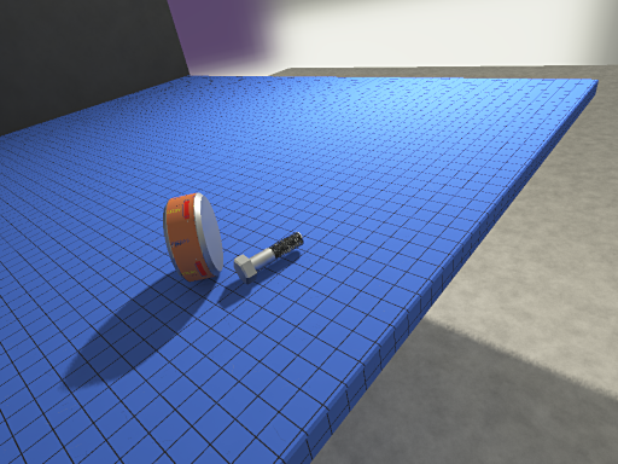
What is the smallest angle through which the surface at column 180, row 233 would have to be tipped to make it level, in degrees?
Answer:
Approximately 52°.
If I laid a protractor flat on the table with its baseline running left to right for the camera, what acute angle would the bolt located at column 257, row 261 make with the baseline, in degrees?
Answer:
Approximately 39°.
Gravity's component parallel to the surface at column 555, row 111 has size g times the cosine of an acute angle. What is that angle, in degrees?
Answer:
Approximately 90°.
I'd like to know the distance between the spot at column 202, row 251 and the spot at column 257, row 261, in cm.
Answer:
Approximately 5.6 cm.
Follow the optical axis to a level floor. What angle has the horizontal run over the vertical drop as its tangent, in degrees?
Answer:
Approximately 58°.
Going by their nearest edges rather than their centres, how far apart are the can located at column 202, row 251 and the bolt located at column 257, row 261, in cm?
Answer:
Approximately 1.4 cm.
